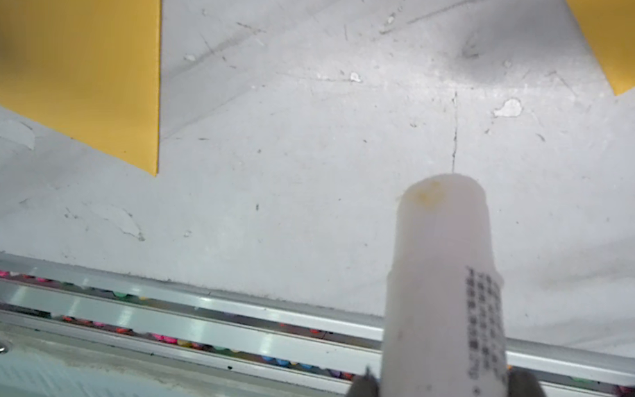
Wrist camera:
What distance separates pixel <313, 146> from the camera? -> 18.8 centimetres
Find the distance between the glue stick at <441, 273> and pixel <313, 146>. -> 10.7 centimetres
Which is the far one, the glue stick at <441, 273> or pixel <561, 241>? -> Pixel <561, 241>
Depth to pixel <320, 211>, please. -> 20.7 centimetres
